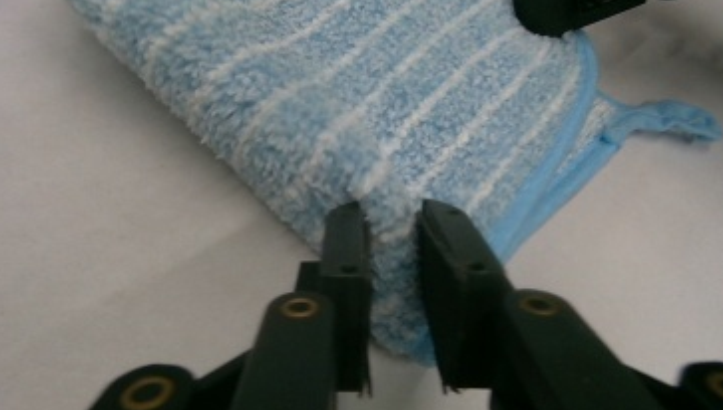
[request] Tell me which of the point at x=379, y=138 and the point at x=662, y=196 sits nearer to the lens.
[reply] the point at x=379, y=138
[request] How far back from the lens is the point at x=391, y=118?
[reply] 0.118 m
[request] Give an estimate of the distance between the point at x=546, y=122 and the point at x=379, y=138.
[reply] 0.066 m
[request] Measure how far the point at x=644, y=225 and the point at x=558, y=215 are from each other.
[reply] 0.035 m
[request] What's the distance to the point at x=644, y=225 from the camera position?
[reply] 0.150 m
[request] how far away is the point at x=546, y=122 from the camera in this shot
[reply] 0.145 m
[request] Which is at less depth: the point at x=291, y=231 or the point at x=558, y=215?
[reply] the point at x=291, y=231
